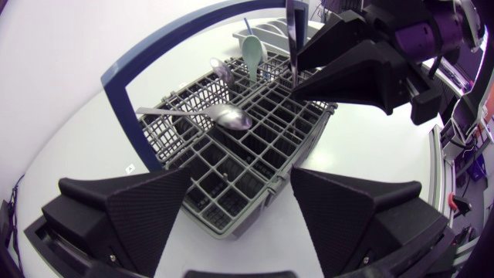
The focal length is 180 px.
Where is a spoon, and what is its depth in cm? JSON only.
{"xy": [221, 70], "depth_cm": 16.5}
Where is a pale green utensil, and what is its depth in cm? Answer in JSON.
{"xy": [251, 45], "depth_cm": 18.2}
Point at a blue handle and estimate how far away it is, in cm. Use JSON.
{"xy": [162, 41], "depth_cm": 7.4}
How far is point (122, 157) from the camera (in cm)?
27.5
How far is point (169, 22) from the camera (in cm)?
53.0
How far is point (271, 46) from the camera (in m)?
0.404
